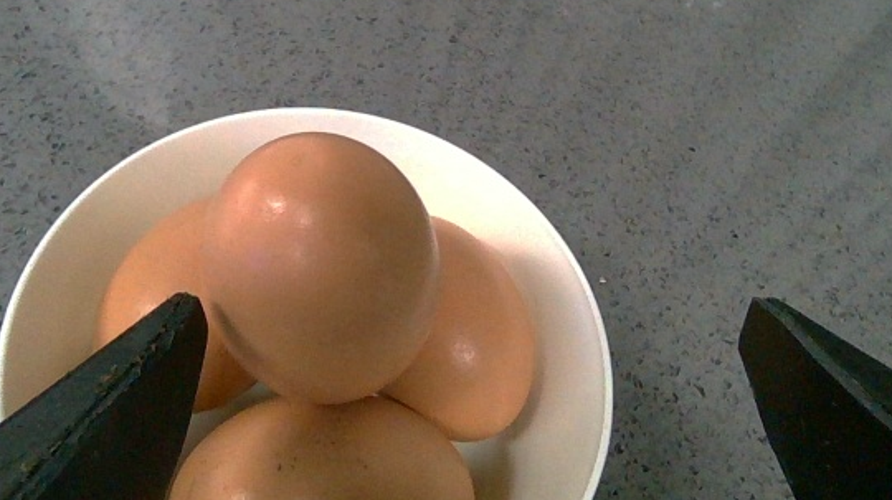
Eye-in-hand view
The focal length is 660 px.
pixel of the bowl: x=577, y=309
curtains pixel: not in view
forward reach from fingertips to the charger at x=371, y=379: not found
